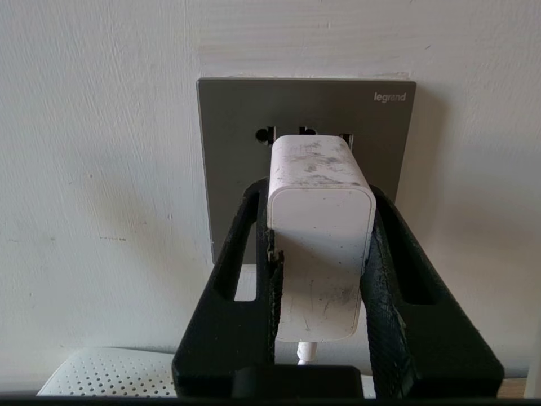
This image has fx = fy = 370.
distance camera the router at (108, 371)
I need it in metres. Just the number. 0.205
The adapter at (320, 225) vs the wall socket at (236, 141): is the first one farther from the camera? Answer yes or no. No
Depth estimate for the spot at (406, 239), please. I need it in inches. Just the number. 3.8
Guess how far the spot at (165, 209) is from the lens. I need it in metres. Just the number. 0.184
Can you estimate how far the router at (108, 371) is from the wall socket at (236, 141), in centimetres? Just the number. 14.8
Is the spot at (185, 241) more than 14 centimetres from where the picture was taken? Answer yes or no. Yes
